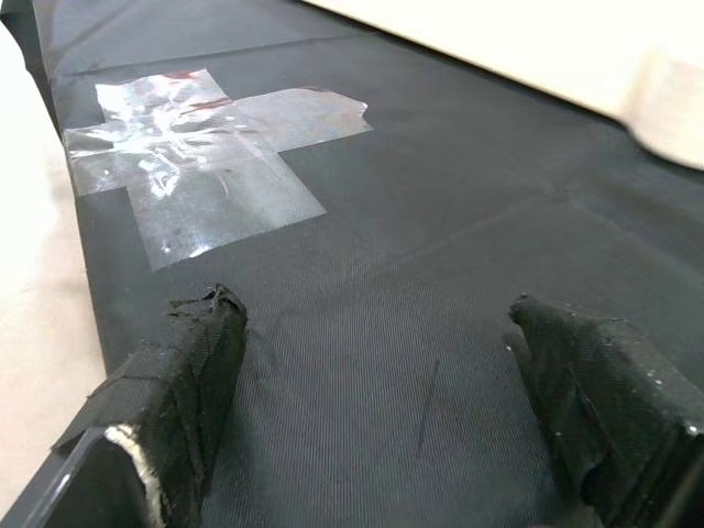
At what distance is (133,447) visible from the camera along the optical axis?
57 mm

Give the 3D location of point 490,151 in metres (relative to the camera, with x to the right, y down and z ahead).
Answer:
(0.064, -0.057, 0.215)

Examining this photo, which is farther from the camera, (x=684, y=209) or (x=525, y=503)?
(x=684, y=209)

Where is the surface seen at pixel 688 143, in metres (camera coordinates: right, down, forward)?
(0.146, -0.056, 0.196)

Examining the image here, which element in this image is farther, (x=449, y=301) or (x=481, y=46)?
(x=481, y=46)

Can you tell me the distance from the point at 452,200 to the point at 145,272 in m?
0.116

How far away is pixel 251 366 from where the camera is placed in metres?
0.113

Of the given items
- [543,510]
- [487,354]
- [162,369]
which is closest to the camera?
[162,369]

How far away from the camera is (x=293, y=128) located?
224 mm

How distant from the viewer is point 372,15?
1.084 ft

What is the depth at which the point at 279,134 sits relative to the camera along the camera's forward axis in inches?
8.56

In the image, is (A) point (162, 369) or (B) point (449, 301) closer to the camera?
(A) point (162, 369)

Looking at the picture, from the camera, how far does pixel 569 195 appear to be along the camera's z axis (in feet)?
0.612

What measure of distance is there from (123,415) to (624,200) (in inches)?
7.72

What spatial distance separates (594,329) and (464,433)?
4.0 centimetres

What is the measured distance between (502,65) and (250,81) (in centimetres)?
15.3

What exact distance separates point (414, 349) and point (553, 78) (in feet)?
0.672

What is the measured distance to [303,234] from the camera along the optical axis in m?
0.160

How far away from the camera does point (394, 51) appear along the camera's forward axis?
318 mm

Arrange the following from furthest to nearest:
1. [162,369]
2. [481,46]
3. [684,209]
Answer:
[481,46] → [684,209] → [162,369]

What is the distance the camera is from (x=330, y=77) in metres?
0.279

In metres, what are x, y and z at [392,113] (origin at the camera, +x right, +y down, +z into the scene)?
(0.019, -0.085, 0.242)

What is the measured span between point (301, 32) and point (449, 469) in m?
0.340
